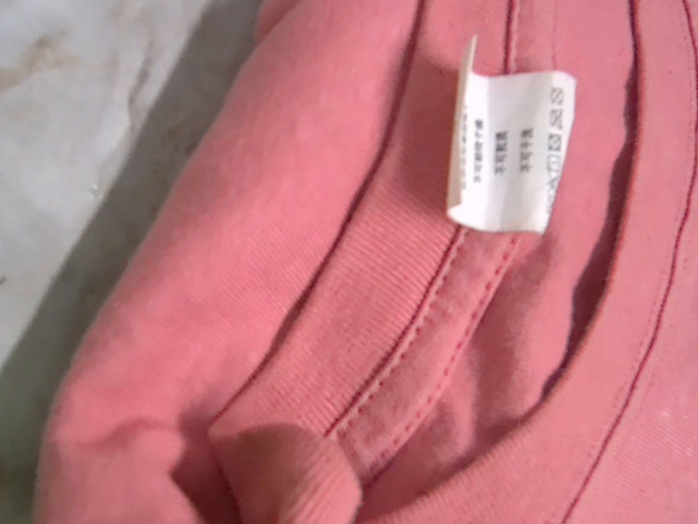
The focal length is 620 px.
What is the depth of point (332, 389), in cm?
10.5
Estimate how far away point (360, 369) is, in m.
0.106
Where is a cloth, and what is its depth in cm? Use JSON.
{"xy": [581, 480], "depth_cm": 11.2}
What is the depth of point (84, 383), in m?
0.092
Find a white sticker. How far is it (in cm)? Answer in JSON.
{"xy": [514, 113], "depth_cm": 11.1}
